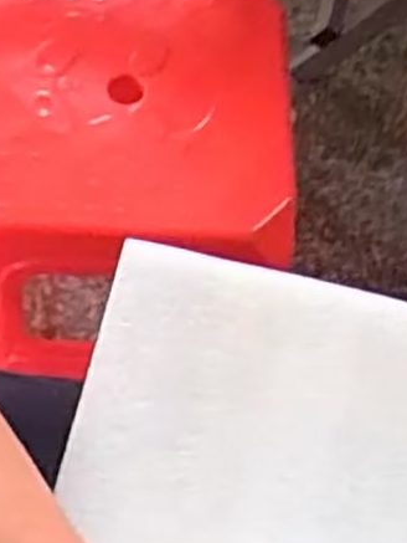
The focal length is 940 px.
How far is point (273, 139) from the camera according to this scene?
70.3 cm

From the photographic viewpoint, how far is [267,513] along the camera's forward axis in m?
0.321

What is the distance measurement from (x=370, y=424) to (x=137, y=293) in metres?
0.097

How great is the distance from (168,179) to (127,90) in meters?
0.087

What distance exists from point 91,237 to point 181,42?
19.2 cm

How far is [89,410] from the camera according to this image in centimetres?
33.2

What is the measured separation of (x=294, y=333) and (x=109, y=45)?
0.469 m

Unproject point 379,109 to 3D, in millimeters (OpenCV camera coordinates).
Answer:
(205, -187, 1129)

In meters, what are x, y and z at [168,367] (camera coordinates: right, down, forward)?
(-0.013, 0.035, 0.337)

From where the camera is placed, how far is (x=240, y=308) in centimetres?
34.3

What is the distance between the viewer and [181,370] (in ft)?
1.104

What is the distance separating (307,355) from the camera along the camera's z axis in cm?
33.7

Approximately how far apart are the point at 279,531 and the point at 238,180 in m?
0.396

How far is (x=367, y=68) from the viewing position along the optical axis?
115.0 centimetres

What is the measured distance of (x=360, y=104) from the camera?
112.1cm

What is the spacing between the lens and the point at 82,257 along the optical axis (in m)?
0.683

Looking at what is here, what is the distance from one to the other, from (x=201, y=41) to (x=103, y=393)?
48.2cm

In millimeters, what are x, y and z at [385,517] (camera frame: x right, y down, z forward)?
(63, 86, 323)
